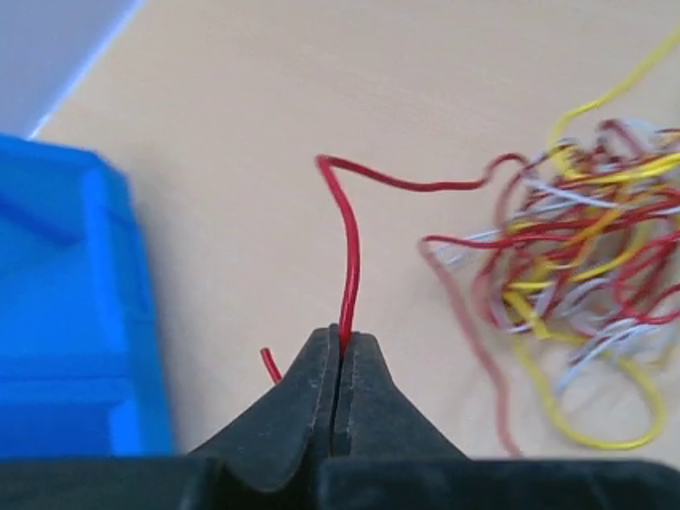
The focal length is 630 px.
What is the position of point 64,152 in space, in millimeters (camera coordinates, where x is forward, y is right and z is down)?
(379, -162, -60)

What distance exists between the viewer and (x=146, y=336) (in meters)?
0.353

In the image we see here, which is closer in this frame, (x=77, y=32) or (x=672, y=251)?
(x=672, y=251)

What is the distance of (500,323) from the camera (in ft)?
1.034

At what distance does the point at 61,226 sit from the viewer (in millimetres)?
421

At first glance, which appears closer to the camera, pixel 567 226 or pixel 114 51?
pixel 567 226

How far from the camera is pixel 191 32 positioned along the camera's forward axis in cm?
49.1

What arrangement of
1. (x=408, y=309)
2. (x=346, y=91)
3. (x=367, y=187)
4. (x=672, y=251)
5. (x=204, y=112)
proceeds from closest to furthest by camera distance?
(x=672, y=251) < (x=408, y=309) < (x=367, y=187) < (x=346, y=91) < (x=204, y=112)

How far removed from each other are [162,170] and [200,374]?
0.512 feet

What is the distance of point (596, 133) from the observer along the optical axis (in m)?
0.335

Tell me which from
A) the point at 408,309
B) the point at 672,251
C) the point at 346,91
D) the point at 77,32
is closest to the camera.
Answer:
the point at 672,251

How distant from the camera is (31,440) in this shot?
32.5 centimetres

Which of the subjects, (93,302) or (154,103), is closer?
(93,302)

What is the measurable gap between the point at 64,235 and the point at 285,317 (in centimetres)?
17.6

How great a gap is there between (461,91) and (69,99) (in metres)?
0.322

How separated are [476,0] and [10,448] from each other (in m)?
0.376

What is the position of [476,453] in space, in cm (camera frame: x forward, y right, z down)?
(29.6, 6.6, 9.6)

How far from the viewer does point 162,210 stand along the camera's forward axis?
0.431 m

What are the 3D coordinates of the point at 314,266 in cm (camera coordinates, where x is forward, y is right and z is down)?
(37.0, -1.4, 0.7)

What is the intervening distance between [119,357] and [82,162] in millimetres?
131

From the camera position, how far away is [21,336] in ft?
1.407

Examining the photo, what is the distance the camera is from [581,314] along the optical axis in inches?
11.89
